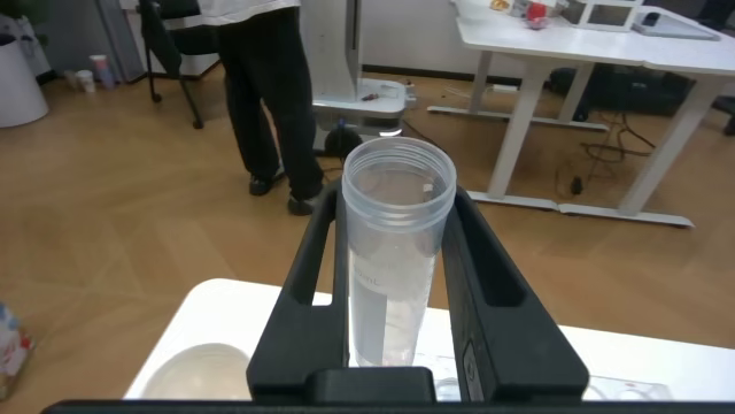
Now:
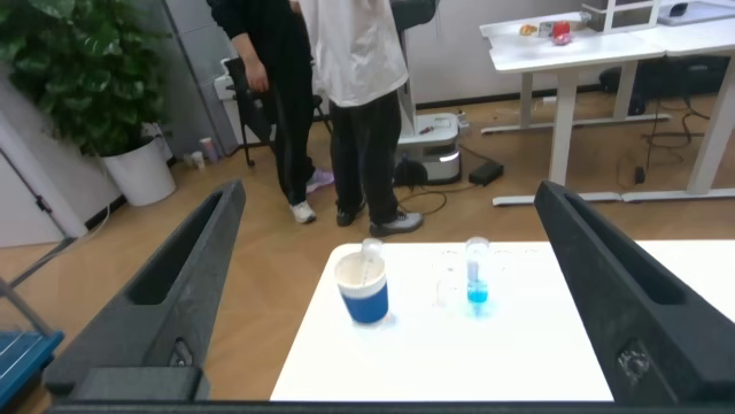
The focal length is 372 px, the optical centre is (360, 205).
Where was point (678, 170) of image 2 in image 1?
[610, 187]
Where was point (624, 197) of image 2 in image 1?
[560, 207]
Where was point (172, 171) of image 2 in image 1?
[45, 90]
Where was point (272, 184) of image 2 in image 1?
[179, 128]
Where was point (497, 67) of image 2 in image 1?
[464, 38]
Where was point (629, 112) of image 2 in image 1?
[574, 117]
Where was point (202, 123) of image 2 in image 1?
[95, 35]
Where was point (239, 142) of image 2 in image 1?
[144, 68]
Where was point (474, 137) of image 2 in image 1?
[420, 114]
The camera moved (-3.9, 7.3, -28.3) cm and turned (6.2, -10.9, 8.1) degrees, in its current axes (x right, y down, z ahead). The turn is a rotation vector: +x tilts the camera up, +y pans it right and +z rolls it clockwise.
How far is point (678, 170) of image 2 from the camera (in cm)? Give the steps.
Same point in image 1: (610, 187)
Lens distortion: small
Corrected for the turn = (610, 187) rotated by (-6.2, 10.9, -8.1) degrees = (724, 181)
Shift in x = 724 - 678 = 46 px
Pixels from centre = 724 - 360 = 364 px
Depth = (focal length * move right - pixels from centre * move ahead) / shift = (372 * (-3.9) - 364 * (-28.3)) / 46 = (-1450.8 - (-10301.2)) / 46 = 8850.4 / 46 = 192.4 cm
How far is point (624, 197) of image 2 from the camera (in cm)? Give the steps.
Same point in image 1: (560, 207)
Lens distortion: small
Corrected for the turn = (560, 207) rotated by (-6.2, 10.9, -8.1) degrees = (664, 213)
Shift in x = 664 - 624 = 40 px
Pixels from centre = 664 - 360 = 304 px
Depth = (focal length * move right - pixels from centre * move ahead) / shift = (372 * (-3.9) - 304 * (-28.3)) / 40 = (-1450.8 - (-8603.2)) / 40 = 7152.4 / 40 = 178.8 cm
